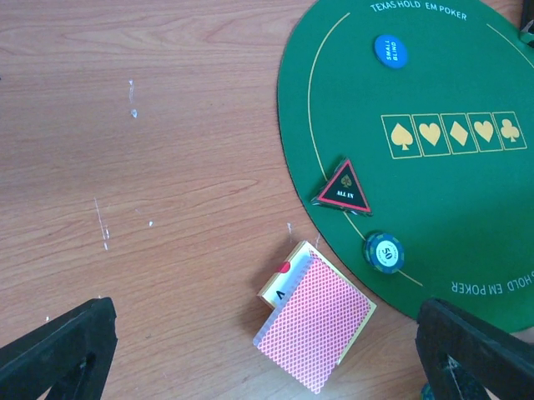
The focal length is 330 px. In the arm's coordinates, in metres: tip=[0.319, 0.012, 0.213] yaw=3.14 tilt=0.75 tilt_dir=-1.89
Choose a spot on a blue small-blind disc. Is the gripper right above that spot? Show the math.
Blue small-blind disc: pixel (390, 50)
Going straight down, the gripper lands at: (202, 302)
Offset right in the image ≈ 0.219 m
Offset up in the image ≈ 0.302 m
Image right, in the arm's axes = (cos(yaw), sin(yaw)) = (cos(3.14), sin(3.14)) = (-1.000, 0.002)
Image up, in the arm's axes = (-sin(yaw), cos(yaw)) = (-0.002, -1.000)
Move = offset right × image right + offset up × image up = 0.219 × (-1.000, 0.002) + 0.302 × (-0.002, -1.000) = (-0.220, -0.302) m
Target = tip + move = (0.319, 0.012) + (-0.220, -0.302) = (0.099, -0.290) m
Length of the move = √((-0.220)² + (-0.302)²) = 0.374 m
Lined up (within 0.02 m)? 0.374 ≥ 0.02, so no
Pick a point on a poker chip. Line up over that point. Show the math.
Poker chip: pixel (382, 250)
Going straight down, the gripper lands at: (202, 302)
Offset right in the image ≈ 0.176 m
Offset up in the image ≈ 0.049 m
Image right, in the arm's axes = (cos(yaw), sin(yaw)) = (cos(3.14), sin(3.14)) = (-1.000, 0.002)
Image up, in the arm's axes = (-sin(yaw), cos(yaw)) = (-0.002, -1.000)
Move = offset right × image right + offset up × image up = 0.176 × (-1.000, 0.002) + 0.049 × (-0.002, -1.000) = (-0.176, -0.049) m
Target = tip + move = (0.319, 0.012) + (-0.176, -0.049) = (0.143, -0.037) m
Length of the move = √((-0.176)² + (-0.049)²) = 0.183 m
Already lined up (within 0.02 m)? 0.183 ≥ 0.02, so no
